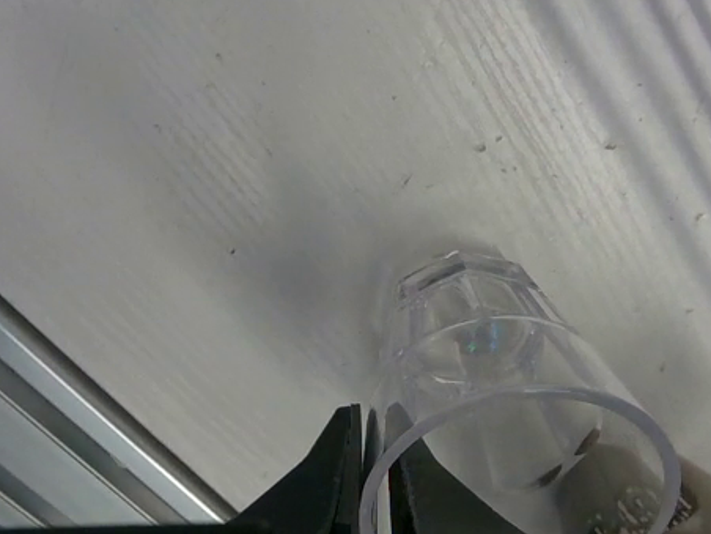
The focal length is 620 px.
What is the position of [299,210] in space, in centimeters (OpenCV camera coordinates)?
(-1.5, -1.5, 17.0)

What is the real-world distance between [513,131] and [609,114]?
26 mm

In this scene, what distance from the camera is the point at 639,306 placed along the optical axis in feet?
0.606

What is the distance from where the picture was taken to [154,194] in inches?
6.59

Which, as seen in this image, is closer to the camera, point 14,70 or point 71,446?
point 14,70

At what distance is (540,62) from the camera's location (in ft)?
0.524

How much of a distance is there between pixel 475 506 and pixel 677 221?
0.130 metres

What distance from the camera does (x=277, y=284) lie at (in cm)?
17.7

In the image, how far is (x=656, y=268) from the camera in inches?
7.11

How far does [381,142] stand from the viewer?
0.165m

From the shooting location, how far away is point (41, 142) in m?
0.162

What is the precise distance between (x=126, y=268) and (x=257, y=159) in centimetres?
4.8

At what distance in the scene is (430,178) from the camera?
0.169 meters

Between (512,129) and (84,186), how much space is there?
0.113 m

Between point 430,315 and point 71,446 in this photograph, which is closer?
point 430,315

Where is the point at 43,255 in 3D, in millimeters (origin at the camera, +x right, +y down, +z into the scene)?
(-85, -3, 172)

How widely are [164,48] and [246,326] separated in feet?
0.250

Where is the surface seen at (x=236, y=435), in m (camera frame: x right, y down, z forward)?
(-0.038, 0.054, 0.195)

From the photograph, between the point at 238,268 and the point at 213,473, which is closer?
the point at 238,268

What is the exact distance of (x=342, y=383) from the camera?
19.0 cm

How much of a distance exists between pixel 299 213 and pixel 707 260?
0.121m
